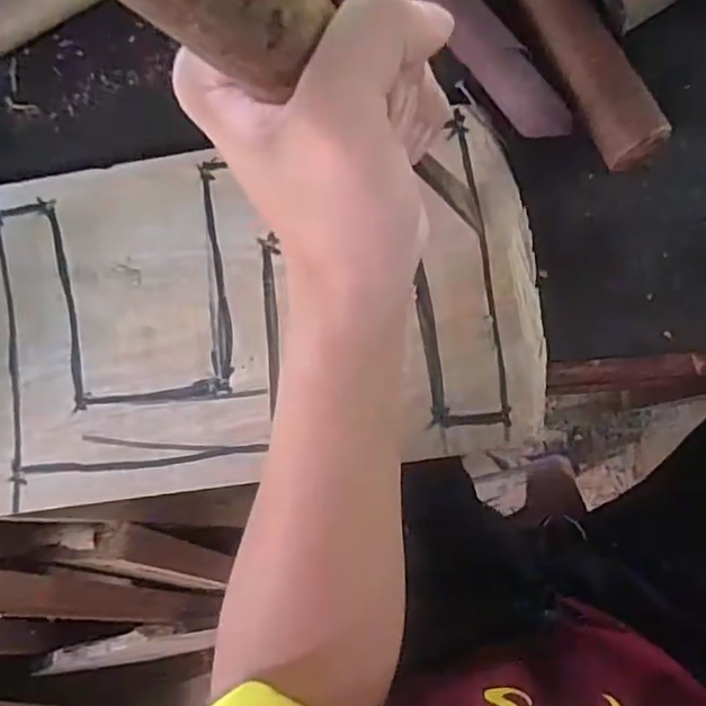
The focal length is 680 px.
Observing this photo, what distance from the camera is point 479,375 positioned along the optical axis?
0.330 metres

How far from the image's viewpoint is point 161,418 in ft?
1.196

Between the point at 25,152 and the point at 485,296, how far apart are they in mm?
283

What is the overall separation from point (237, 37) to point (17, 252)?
0.280m

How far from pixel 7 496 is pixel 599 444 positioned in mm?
841

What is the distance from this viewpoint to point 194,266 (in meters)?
0.369

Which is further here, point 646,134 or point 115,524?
point 115,524

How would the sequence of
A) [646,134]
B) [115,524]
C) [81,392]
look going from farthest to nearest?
[115,524], [81,392], [646,134]

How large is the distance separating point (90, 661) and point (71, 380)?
62.6 cm

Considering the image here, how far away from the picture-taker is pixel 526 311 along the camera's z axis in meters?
0.333

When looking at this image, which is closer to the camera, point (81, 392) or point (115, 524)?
point (81, 392)

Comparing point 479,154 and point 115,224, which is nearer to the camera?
point 479,154

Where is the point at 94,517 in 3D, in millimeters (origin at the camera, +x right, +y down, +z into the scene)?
(-222, 147, 616)

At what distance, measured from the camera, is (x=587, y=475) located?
39.38 inches

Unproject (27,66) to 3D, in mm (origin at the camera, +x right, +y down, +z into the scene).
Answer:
(-178, -158, 413)

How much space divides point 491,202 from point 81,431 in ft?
0.799

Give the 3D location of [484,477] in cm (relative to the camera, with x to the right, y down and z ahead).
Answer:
(20.8, 19.5, 101.9)

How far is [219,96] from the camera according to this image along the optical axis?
7.86 inches

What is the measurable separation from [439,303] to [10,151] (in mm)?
273

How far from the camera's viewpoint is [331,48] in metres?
0.171

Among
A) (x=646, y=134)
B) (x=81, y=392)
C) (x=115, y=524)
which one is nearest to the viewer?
(x=646, y=134)

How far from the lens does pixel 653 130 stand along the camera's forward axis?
12.25 inches

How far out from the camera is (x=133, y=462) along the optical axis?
0.369 metres
